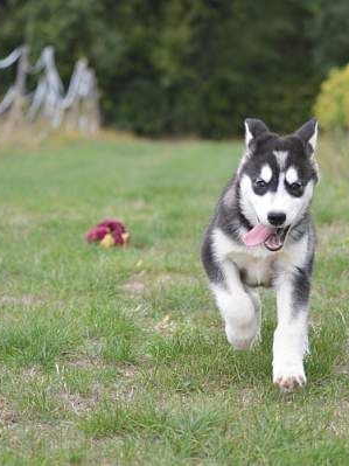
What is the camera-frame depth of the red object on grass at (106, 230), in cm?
709.0
